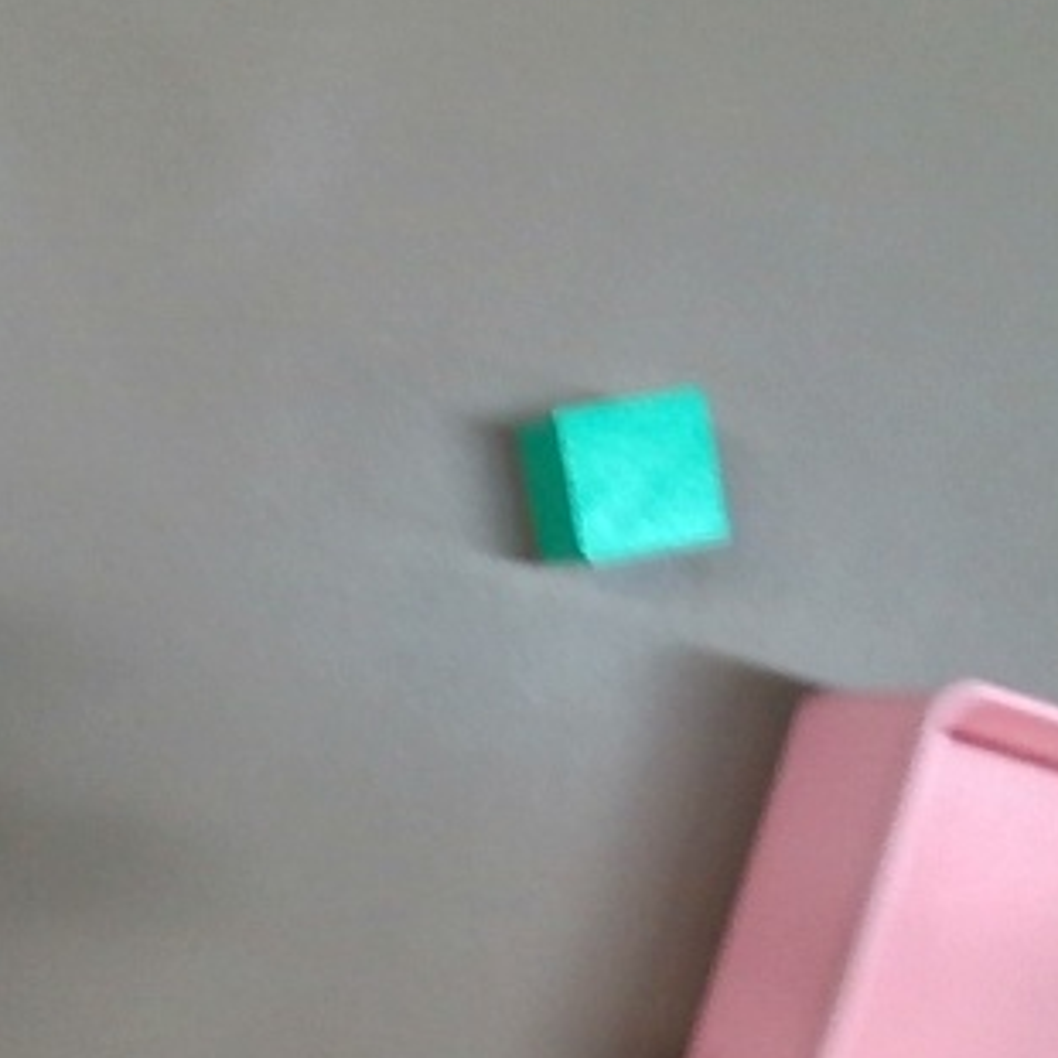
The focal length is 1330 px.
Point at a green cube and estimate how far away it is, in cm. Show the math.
Position in the image: (626, 479)
Edge pixels: (605, 397), (633, 562)
Size in pixels = √((633 - 605)² + (562 - 397)²) = 167 px
Real size ≈ 5.2 cm
Depth = focal length · real size / size in pixels = 1330 · 5.2 / 167 = 41.4 cm
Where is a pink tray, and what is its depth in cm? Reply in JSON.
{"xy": [1008, 861], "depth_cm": 48.7}
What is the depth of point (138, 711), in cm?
44.7
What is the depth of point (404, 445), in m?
0.450
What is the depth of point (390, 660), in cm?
45.5
